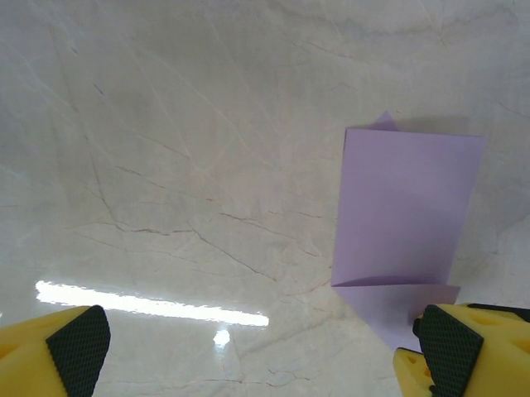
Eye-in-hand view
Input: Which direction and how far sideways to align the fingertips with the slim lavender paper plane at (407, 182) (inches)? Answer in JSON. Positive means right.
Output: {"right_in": 3.9}
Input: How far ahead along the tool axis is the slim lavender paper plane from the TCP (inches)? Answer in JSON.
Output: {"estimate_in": 5.2}
